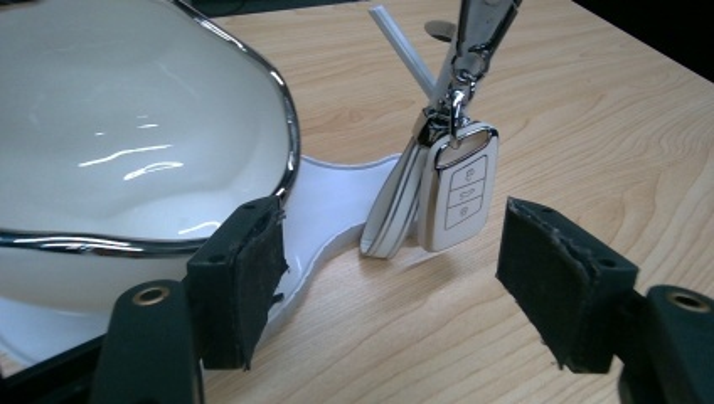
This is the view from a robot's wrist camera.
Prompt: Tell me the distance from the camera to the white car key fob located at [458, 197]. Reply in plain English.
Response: The z-distance from the camera to the white car key fob located at [458, 197] is 18.1cm.

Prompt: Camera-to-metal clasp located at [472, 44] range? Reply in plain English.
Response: Along the camera's viewing axis, the metal clasp located at [472, 44] is 14.5cm out.

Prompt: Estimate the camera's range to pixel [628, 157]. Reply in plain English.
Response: From where the picture was taken, pixel [628, 157] is about 30.7cm away.

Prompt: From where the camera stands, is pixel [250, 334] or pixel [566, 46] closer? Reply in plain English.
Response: In this photo, of pixel [250, 334] and pixel [566, 46], the one closer to the camera is pixel [250, 334].

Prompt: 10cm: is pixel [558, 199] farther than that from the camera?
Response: yep

